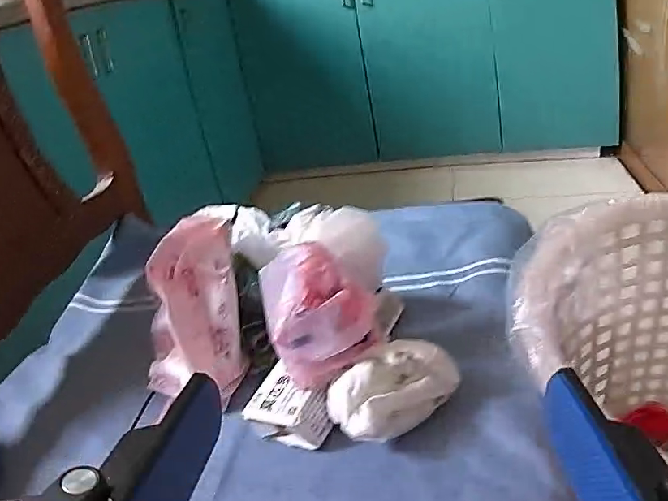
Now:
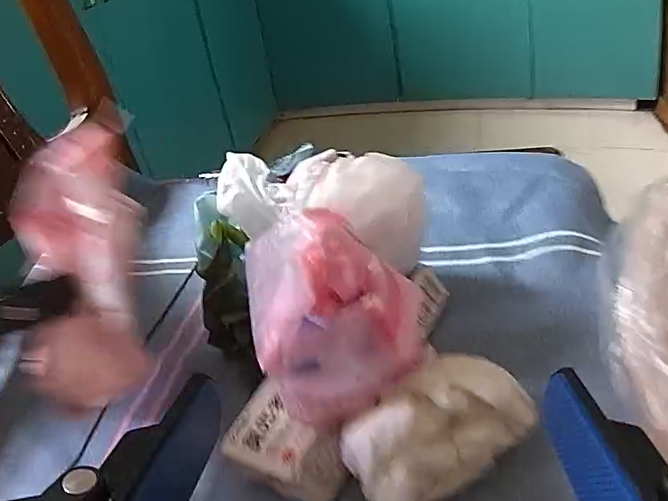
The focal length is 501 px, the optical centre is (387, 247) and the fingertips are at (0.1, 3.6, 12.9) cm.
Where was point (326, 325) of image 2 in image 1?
[314, 311]
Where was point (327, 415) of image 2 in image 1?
[317, 378]
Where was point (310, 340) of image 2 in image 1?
[304, 321]
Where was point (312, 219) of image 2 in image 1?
[303, 247]
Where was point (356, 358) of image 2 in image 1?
[334, 332]
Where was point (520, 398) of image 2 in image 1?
[449, 363]
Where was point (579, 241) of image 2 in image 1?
[505, 265]
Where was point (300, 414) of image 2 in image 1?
[299, 379]
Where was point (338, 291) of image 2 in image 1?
[321, 289]
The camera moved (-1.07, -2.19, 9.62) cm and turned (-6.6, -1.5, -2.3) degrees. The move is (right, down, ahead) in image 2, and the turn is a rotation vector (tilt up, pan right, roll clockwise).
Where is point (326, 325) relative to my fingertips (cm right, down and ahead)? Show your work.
In image 1: (314, 311)
Lens distortion: small
With the camera's turn undone = (314, 311) rotated by (6.6, 1.5, 2.3) degrees = (327, 250)
Parallax in y = 250 - 325 = -75 px
Pixels from centre = 250 - 247 = 3 px
Depth = (focal length * move down - pixels from centre * move ahead) / parallax = (501 * (-2.19) - 3 * 9.62) / (-75) = (-1097.19 - 28.86) / (-75) = -1126.05 / (-75) = 15.0 cm
Right of the camera = (x - centre x) * depth / focal length = (326 - 387) * 15.0 / 501 = -1.8 cm
Down from the camera = (y - centre y) * depth / focal length = (325 - 247) * 15.0 / 501 = 2.3 cm
From the fingertips = (right, down, depth) - fingertips = (-1.8, 2.3, 15.0) - (0.1, 3.6, 12.9) = (-1.9, -1.3, 2.1) cm
Would closing now pinch that exact spot? no
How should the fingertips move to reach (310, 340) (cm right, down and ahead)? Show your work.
In image 1: (304, 321)
Lens distortion: small
With the camera's turn undone = (304, 321) rotated by (6.6, 1.5, 2.3) degrees = (316, 260)
Parallax in y = 260 - 340 = -80 px
Pixels from centre = 260 - 247 = 13 px
Depth = (focal length * move down - pixels from centre * move ahead) / parallax = (501 * (-2.19) - 13 * 9.62) / (-80) = (-1097.19 - 125.06) / (-80) = -1222.25 / (-80) = 15.3 cm
Right of the camera = (x - centre x) * depth / focal length = (310 - 387) * 15.3 / 501 = -2.4 cm
Down from the camera = (y - centre y) * depth / focal length = (340 - 247) * 15.3 / 501 = 2.8 cm
From the fingertips = (right, down, depth) - fingertips = (-2.4, 2.8, 15.3) - (0.1, 3.6, 12.9) = (-2.5, -0.8, 2.4) cm
Would closing now pinch that exact spot? no
